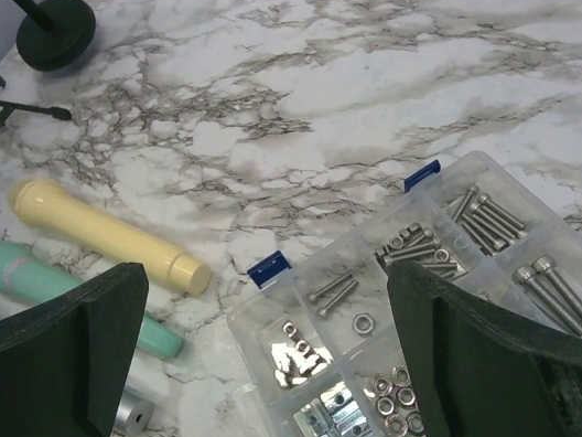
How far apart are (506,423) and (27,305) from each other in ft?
1.37

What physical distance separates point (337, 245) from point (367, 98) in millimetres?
154

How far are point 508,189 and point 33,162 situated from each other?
0.49 metres

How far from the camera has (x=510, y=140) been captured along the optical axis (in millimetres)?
320

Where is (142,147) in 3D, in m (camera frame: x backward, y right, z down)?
(-0.444, -0.154, -0.074)

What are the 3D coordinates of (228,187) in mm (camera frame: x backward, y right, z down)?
(-382, -55, -28)

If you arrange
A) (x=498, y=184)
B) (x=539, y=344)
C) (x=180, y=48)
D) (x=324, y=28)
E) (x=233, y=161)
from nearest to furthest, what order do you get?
(x=539, y=344) → (x=498, y=184) → (x=233, y=161) → (x=324, y=28) → (x=180, y=48)

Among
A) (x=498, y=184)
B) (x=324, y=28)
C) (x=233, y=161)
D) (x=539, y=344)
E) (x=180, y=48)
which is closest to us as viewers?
(x=539, y=344)

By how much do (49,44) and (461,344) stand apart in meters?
0.61

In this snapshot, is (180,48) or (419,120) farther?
(180,48)

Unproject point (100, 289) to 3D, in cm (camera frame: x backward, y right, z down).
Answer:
(-11.4, -5.1, 1.9)

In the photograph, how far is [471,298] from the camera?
0.10 m

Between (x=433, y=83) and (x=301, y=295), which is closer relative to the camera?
(x=301, y=295)

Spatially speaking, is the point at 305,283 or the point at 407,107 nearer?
the point at 305,283

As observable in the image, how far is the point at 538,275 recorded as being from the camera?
259 mm

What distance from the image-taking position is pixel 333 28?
444 millimetres

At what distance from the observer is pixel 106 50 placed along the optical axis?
565 millimetres

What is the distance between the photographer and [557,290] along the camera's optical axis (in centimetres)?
25.4

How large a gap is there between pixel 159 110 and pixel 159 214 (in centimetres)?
13.7

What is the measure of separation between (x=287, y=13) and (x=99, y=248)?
321 millimetres

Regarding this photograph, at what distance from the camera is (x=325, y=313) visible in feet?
0.97

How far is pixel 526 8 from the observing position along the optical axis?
1.238 ft

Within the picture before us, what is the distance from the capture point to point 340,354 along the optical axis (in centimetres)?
27.8
